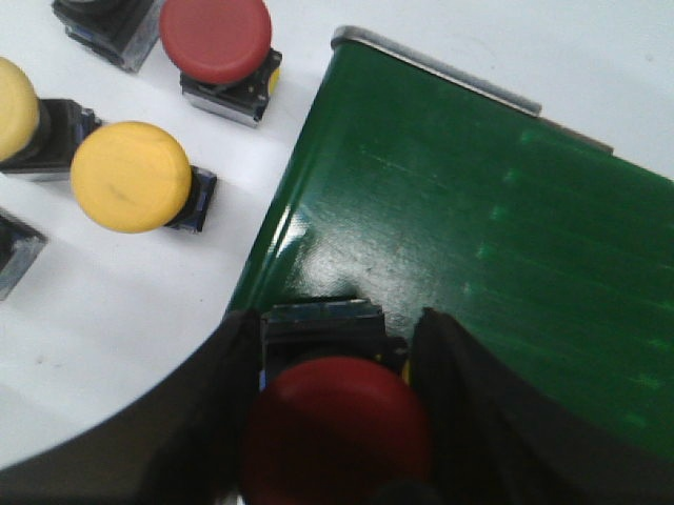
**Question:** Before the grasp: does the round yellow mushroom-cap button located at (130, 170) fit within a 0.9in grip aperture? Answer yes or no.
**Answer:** no

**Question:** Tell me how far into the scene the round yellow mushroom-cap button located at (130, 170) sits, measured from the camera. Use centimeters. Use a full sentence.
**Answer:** The distance from the camera to the round yellow mushroom-cap button located at (130, 170) is 17.1cm.

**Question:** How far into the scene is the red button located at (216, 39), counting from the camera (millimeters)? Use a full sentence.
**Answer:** The red button located at (216, 39) lies at roughly 177mm from the camera.

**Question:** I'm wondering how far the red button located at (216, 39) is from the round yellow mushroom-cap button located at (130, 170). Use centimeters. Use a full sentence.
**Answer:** The distance of the round yellow mushroom-cap button located at (130, 170) from the red button located at (216, 39) is about 5.3cm.

